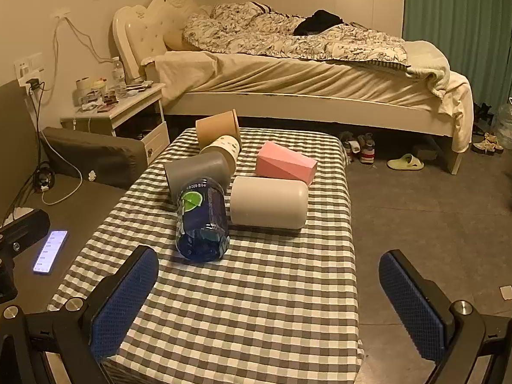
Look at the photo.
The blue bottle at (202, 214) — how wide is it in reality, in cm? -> 6.4 centimetres.
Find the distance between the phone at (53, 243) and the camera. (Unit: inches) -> 21.7 inches.
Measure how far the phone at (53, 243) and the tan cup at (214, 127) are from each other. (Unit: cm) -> 58.4 centimetres.
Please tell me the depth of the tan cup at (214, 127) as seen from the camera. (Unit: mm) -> 529 millimetres.
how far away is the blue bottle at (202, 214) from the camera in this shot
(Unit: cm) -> 31.6 centimetres.
